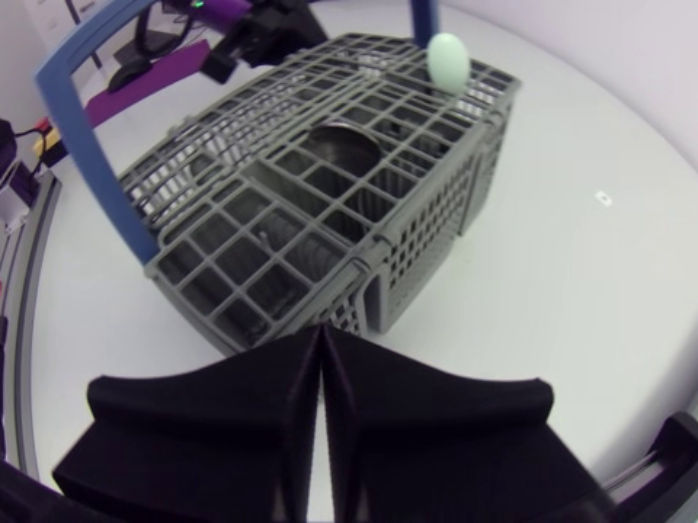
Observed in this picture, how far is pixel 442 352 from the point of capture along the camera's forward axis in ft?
0.68

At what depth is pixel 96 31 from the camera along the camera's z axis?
90 millimetres

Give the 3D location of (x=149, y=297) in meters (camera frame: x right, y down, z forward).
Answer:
(-0.174, 0.033, 0.250)

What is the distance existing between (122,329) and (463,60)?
1.068 ft

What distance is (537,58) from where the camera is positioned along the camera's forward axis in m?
0.42

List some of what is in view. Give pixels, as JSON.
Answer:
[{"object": "basket", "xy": [310, 189]}]

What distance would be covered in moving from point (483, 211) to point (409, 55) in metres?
0.14

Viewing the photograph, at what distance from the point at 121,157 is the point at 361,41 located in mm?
386

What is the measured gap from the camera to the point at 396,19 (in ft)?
1.80

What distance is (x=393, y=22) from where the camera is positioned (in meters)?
0.54

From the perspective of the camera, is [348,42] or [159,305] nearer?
[348,42]

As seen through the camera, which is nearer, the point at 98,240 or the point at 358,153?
the point at 358,153

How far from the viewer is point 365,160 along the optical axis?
0.472 ft

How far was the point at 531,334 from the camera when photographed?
20.4cm

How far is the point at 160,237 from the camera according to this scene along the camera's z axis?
0.419ft

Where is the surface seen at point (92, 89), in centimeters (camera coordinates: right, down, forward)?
(-73.5, -49.3, 64.0)

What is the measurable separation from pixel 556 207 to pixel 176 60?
2.564ft

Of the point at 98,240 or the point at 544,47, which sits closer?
the point at 98,240
